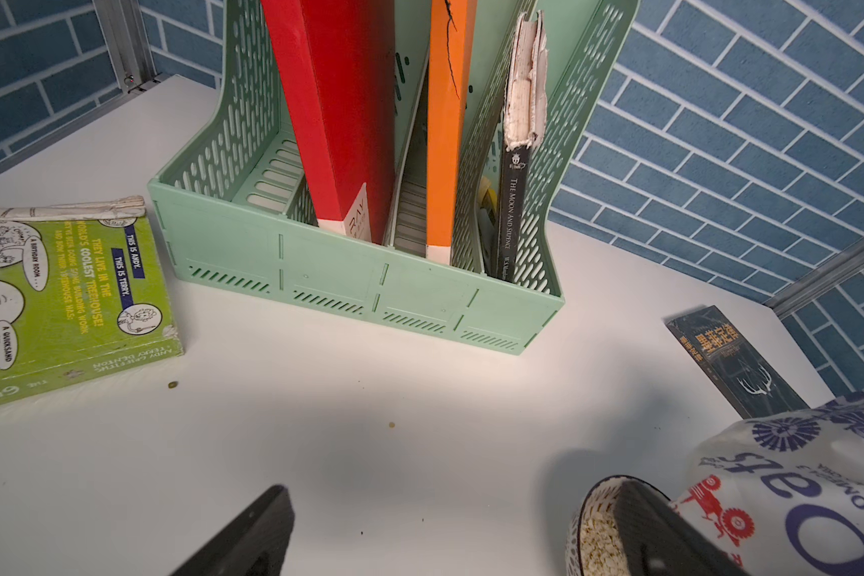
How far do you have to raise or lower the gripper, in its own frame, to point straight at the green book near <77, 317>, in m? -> 0.021 down
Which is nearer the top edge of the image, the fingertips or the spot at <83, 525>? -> the fingertips
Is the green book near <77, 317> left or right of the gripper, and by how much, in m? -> 0.243 left
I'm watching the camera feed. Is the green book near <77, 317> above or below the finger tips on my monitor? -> above
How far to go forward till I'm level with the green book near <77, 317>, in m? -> 0.127
